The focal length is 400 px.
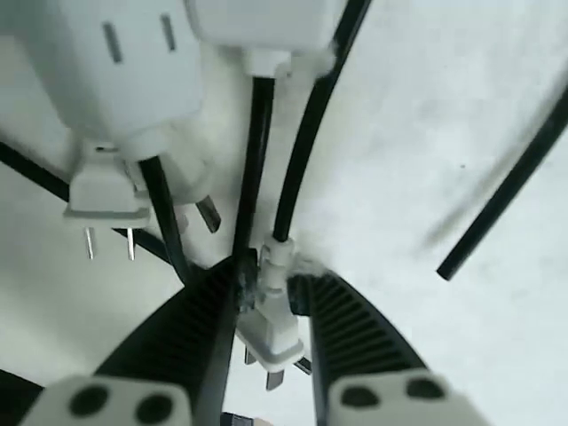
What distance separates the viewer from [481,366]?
166 millimetres

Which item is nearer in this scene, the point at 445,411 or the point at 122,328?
the point at 445,411

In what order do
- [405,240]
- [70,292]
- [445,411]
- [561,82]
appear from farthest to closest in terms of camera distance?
[70,292] → [405,240] → [561,82] → [445,411]

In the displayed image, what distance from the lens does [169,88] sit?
8.4 centimetres

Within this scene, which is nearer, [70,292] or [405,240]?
[405,240]

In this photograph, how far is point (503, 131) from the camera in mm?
107

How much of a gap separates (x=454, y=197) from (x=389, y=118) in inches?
1.32

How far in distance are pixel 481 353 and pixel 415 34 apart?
12.9cm

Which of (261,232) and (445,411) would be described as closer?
(445,411)

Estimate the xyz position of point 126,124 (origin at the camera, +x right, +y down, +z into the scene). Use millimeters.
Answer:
(-31, -17, 81)

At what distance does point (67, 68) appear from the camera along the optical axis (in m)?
0.075

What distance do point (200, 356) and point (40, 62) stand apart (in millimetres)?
68

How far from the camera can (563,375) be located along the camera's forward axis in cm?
16.4

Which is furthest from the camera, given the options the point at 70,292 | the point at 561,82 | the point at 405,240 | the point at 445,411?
the point at 70,292

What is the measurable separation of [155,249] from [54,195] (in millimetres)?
38

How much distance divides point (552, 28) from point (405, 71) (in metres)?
0.033

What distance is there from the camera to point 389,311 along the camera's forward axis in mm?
154

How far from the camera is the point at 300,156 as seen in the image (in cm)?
10.9

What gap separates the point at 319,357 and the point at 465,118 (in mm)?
71

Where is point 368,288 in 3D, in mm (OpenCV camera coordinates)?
(33, 30, 148)

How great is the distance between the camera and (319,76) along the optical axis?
102mm

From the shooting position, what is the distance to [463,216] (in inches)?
4.90

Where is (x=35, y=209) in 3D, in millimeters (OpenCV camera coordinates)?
(-85, 1, 141)
